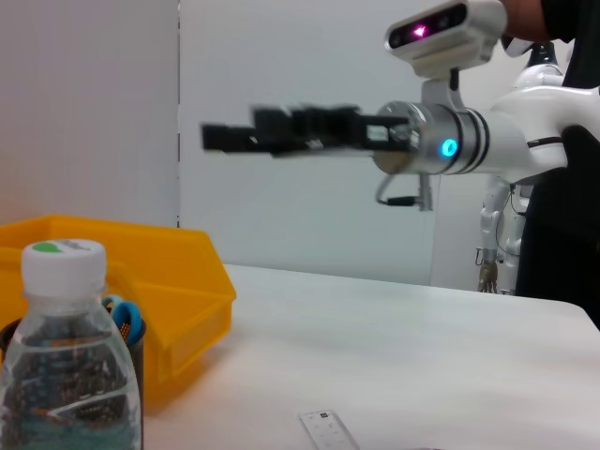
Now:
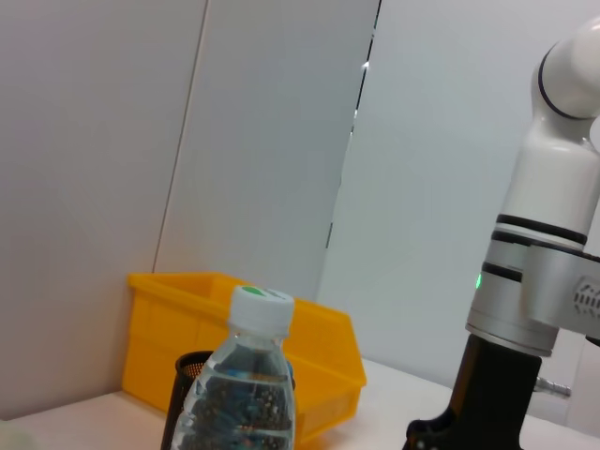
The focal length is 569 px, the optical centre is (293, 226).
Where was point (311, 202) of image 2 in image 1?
[150, 115]
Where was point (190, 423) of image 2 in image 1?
[3, 414]
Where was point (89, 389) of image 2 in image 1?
out of view
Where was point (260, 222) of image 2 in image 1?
[93, 149]
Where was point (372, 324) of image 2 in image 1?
[241, 231]
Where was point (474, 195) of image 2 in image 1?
[317, 81]
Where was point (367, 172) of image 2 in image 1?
[204, 74]
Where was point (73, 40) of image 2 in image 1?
out of view
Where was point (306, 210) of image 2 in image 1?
[145, 126]
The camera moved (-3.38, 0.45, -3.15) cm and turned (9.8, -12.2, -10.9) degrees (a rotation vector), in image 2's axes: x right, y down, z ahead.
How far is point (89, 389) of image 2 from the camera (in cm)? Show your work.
In image 1: out of view, so can't triangulate
Depth by eye ≈ 55.1 cm
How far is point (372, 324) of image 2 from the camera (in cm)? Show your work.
In image 1: (241, 231)
Lens distortion: small
Corrected for the turn = (241, 231) rotated by (-9.8, 12.2, 10.9) degrees = (353, 331)
Shift in x = 353 - 372 = -19 px
Pixels from centre = 353 - 293 = 60 px
Depth = (focal length * move right - pixels from centre * move ahead) / shift = (569 * (-3.38) - 60 * (-3.15)) / (-19) = (-1923.22 - (-189)) / (-19) = -1734.22 / (-19) = 91.3 cm
